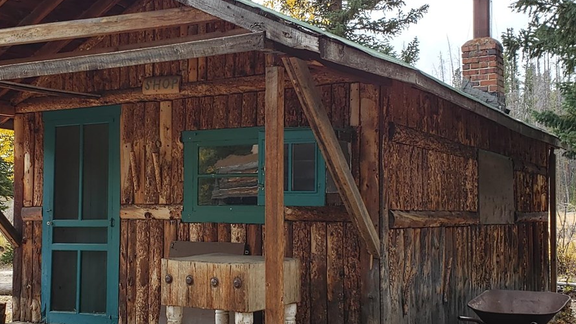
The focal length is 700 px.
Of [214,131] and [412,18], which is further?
[412,18]

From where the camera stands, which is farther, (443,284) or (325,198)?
(443,284)

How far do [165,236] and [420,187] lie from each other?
8.80 feet

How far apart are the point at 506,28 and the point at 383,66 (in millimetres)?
6134

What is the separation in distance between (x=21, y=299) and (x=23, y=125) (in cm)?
205

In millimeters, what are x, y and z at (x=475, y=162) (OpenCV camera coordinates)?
(2334, 9, 9128)

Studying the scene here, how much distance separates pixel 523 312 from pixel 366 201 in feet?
9.63

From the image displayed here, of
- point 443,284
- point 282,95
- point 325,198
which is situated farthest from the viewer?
point 443,284

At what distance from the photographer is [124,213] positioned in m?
7.26

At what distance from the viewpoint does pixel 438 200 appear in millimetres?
7970

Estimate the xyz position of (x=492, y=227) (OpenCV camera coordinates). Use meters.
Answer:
(2.74, 0.89, 9.80)

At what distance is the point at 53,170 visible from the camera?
25.3 ft

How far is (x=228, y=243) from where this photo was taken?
6.66 meters

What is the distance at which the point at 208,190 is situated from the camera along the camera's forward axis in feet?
22.5

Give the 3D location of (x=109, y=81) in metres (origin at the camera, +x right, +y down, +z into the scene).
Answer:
(-1.91, -0.86, 7.40)

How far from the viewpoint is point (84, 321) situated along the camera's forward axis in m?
7.44

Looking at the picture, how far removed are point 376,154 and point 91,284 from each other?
11.3 feet

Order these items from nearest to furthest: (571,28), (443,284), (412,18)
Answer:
(443,284), (571,28), (412,18)

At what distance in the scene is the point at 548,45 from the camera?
1050 cm

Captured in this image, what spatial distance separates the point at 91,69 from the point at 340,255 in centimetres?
278

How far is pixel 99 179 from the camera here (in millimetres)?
7510

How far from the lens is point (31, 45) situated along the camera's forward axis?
292 inches

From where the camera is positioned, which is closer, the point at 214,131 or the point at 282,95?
the point at 282,95
